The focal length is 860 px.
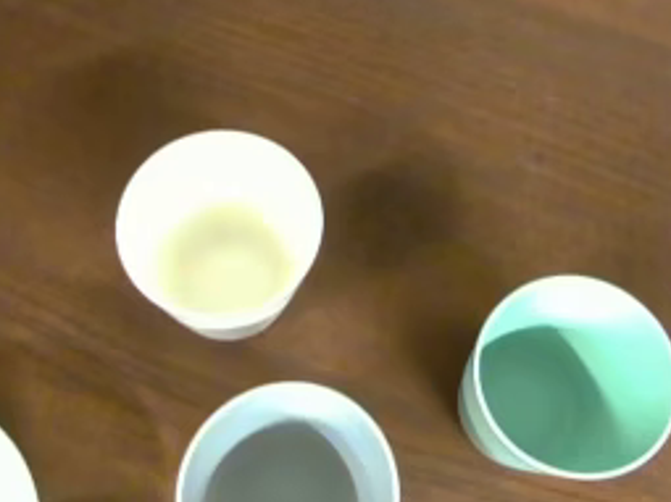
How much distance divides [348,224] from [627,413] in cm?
15.6

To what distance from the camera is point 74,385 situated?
388 mm

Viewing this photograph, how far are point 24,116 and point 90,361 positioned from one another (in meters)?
0.131

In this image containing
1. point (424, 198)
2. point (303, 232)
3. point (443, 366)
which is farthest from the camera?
point (424, 198)

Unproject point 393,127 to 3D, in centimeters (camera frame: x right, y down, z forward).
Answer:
(3.0, -6.4, 44.0)

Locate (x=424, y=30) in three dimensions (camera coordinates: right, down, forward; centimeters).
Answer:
(4.9, -12.0, 46.0)

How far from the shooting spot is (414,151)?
436 millimetres

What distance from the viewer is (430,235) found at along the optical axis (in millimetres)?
422

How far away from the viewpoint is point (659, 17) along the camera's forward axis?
0.474 metres

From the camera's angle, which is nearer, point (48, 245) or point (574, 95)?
point (48, 245)

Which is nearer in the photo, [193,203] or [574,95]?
[193,203]

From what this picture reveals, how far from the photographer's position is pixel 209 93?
0.439 m

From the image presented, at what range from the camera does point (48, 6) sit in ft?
1.476

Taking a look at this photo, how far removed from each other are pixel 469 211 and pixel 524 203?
0.095ft

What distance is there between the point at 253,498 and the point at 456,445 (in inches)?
3.69

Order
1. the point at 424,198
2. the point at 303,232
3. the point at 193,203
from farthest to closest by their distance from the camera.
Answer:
the point at 424,198 > the point at 193,203 > the point at 303,232

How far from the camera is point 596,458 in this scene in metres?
0.345

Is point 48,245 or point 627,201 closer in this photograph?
point 48,245

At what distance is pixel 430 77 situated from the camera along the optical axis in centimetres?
45.2

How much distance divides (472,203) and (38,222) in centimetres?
21.2

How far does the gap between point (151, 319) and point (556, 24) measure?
26.9cm

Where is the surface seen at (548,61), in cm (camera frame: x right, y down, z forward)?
(11.6, -10.3, 45.9)

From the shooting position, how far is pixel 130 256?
0.323m
